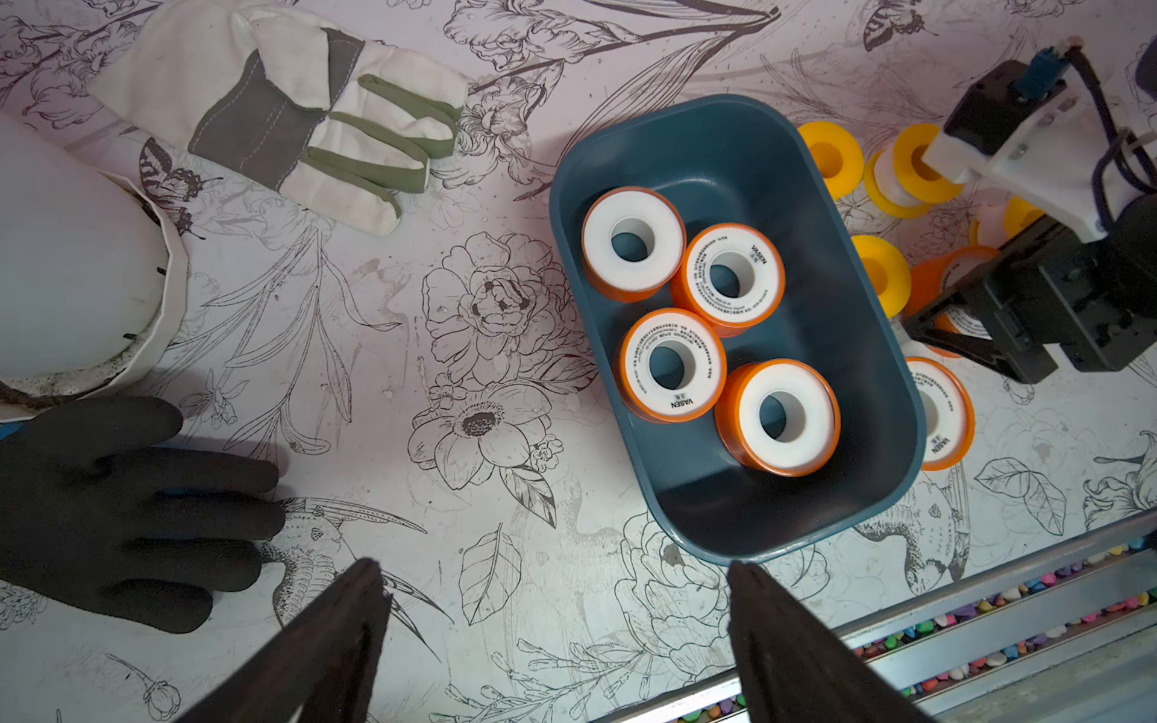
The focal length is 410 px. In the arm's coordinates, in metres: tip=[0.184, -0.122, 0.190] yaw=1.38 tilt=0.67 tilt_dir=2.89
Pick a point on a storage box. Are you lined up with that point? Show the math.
Storage box: pixel (720, 156)
Going straight down, the gripper lands at: (546, 491)
Error right in the image ≈ 0.123 m
Error up in the image ≈ 0.220 m
Image right, in the arm's axes = (cos(yaw), sin(yaw)) = (cos(1.38), sin(1.38)) = (0.190, 0.982)
Image up, in the arm's axes = (-sin(yaw), cos(yaw)) = (-0.982, 0.190)
Move = error right × image right + error up × image up = 0.123 × (0.190, 0.982) + 0.220 × (-0.982, 0.190) = (-0.193, 0.163) m
Target = tip + move = (0.184, -0.122) + (-0.193, 0.163) = (-0.009, 0.041) m
Length of the move = √((-0.193)² + 0.163²) = 0.253 m
Lined up (within 0.02 m)? 0.253 ≥ 0.02, so no
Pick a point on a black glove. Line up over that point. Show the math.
Black glove: pixel (126, 507)
Going straight down, the gripper lands at: (546, 491)
Error right in the image ≈ -0.249 m
Error up in the image ≈ -0.004 m
Image right, in the arm's axes = (cos(yaw), sin(yaw)) = (cos(1.38), sin(1.38)) = (0.190, 0.982)
Image up, in the arm's axes = (-sin(yaw), cos(yaw)) = (-0.982, 0.190)
Move = error right × image right + error up × image up = -0.249 × (0.190, 0.982) + (-0.004) × (-0.982, 0.190) = (-0.043, -0.245) m
Target = tip + move = (0.184, -0.122) + (-0.043, -0.245) = (0.141, -0.367) m
Length of the move = √((-0.043)² + (-0.245)²) = 0.249 m
Lined up before the move (within 0.02 m)? 0.249 ≥ 0.02, so no
